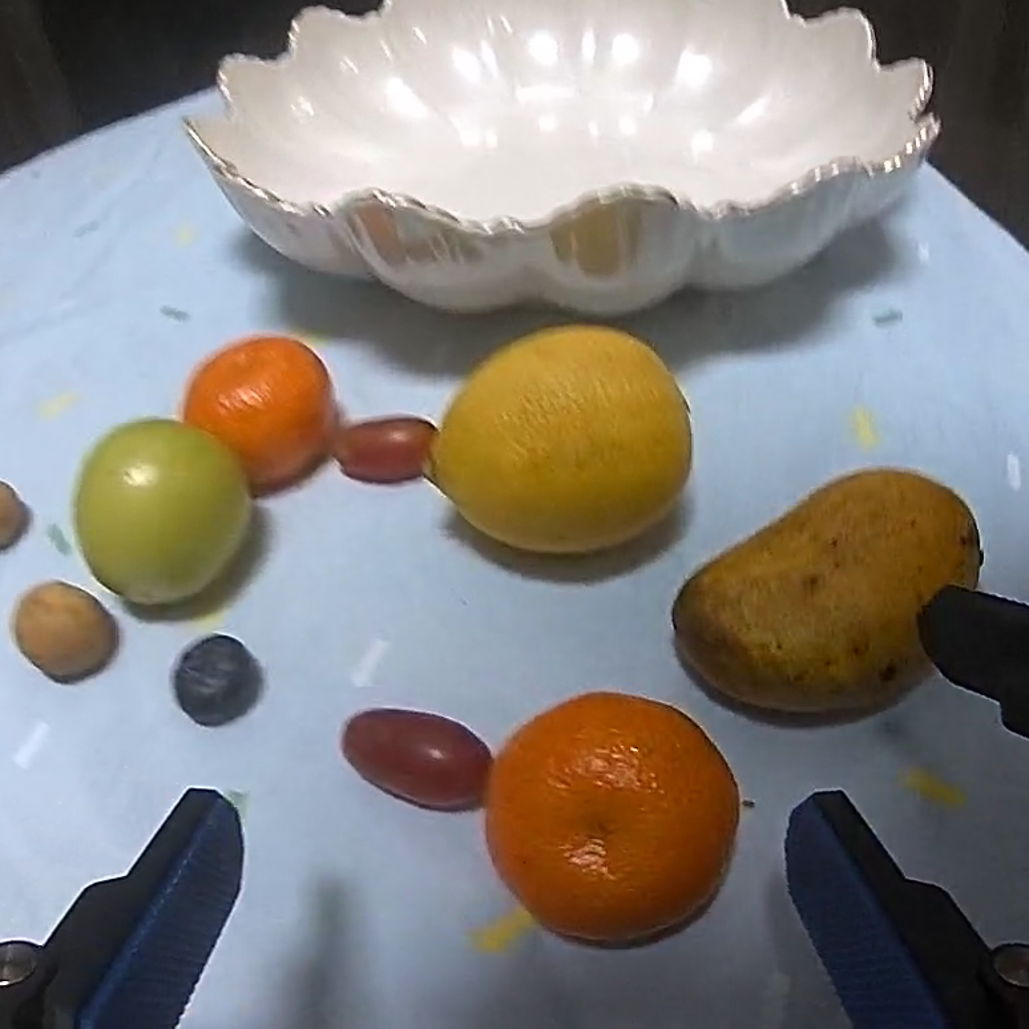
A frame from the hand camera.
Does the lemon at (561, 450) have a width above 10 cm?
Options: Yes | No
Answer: No
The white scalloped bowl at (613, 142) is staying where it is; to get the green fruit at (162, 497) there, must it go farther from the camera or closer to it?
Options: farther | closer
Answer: farther
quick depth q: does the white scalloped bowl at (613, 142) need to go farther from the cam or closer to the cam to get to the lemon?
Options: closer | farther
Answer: closer
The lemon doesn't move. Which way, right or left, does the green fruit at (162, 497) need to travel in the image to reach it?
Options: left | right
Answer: right
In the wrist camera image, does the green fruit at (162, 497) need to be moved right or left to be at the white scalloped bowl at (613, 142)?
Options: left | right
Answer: right
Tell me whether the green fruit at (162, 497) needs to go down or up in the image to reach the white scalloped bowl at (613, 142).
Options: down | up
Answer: up
